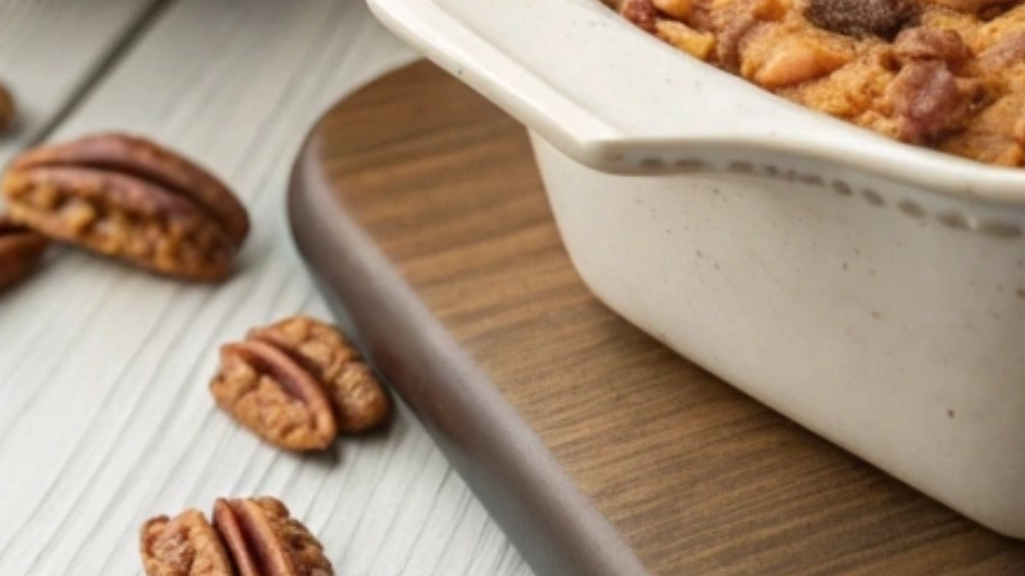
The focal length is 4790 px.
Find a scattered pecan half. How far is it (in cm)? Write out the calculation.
Pixel: (130, 205)
Edges: (5, 170), (245, 238)
Size in pixels = sqrt((245 - 5)^2 + (238 - 170)^2) = 249 px
Real size: about 3.5 cm
Distance from the camera = focal length * real size / size in pixels = 4790 * 3.5 / 249 = 67.3 cm
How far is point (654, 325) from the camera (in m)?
0.618
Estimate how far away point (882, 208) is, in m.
0.563
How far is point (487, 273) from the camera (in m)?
0.640
